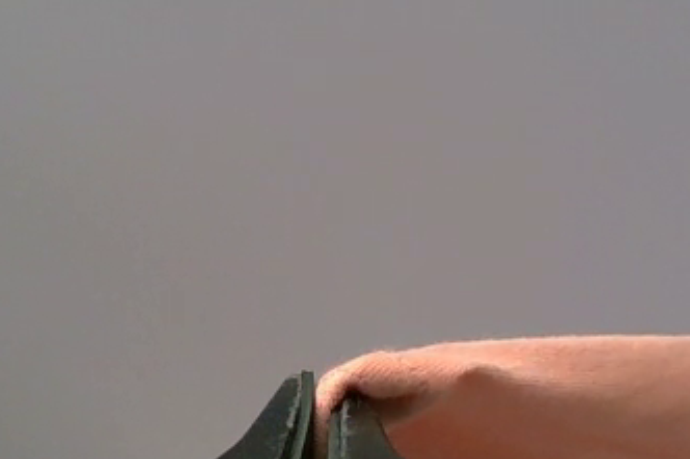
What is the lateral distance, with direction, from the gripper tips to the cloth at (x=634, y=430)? 5.5 cm right, roughly.
